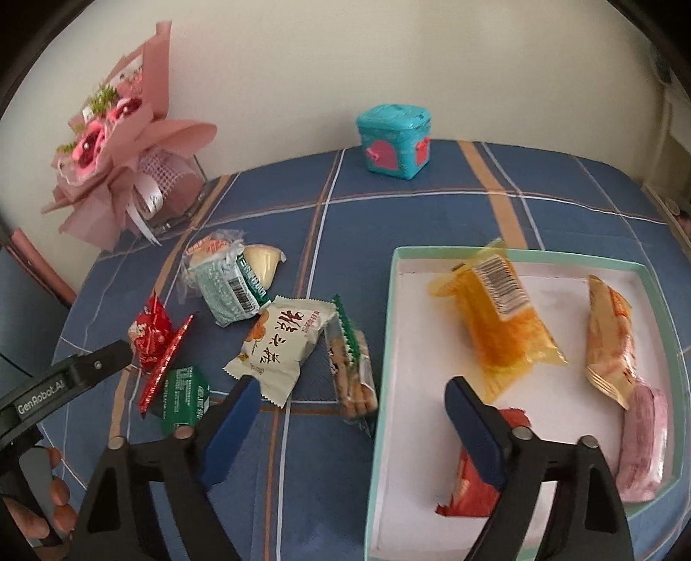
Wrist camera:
Find the distance between the biscuit packet at (x=352, y=371) and the camera. Measure in mm. Roughly is fine. Just the number.
=> 143
Find the distance between the blue plaid cloth at (x=389, y=206) and the camera. Measure in mm. Roughly is fine. Just the number.
=> 285
Find the distance between the spot at (x=123, y=256) and the camera. Measure in mm. Roughly is fine. Just the number.
=> 387
Find the distance between the spot at (x=207, y=300) and the camera. Measure in mm. Roughly is fine. Just the number.
=> 221
